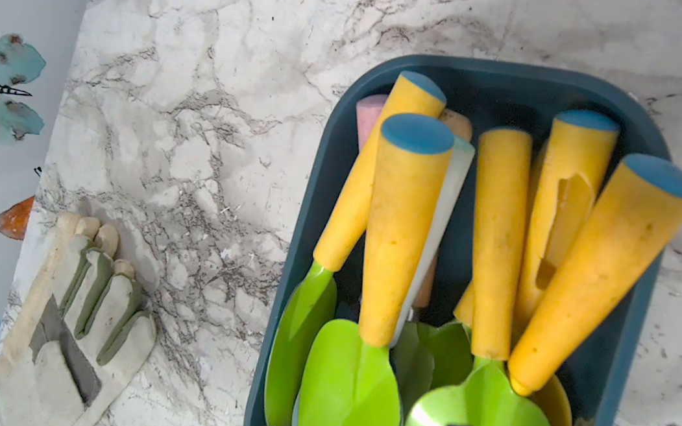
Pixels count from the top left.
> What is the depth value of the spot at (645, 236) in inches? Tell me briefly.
5.5 inches, roughly.
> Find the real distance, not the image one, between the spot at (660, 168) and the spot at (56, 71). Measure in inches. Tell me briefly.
They're about 26.9 inches apart.
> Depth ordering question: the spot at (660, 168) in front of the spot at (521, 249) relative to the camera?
Yes.
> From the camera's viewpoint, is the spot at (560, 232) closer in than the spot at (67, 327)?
Yes.
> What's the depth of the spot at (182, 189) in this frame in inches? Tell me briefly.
It's 15.9 inches away.
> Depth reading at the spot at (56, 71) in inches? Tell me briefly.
That's 23.4 inches.
